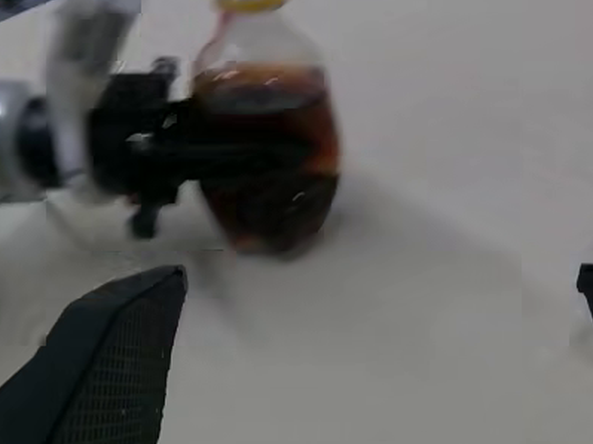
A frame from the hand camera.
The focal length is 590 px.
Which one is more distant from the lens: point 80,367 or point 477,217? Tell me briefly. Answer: The farther one is point 477,217.
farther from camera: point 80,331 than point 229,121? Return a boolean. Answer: false
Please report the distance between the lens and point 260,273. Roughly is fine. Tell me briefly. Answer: I'd say 330 mm.
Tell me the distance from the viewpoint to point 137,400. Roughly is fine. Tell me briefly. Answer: Somewhere near 79 mm.
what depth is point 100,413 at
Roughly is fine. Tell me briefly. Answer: Roughly 68 mm.
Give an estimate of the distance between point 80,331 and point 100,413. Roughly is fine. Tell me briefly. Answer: Roughly 10 mm in a straight line.
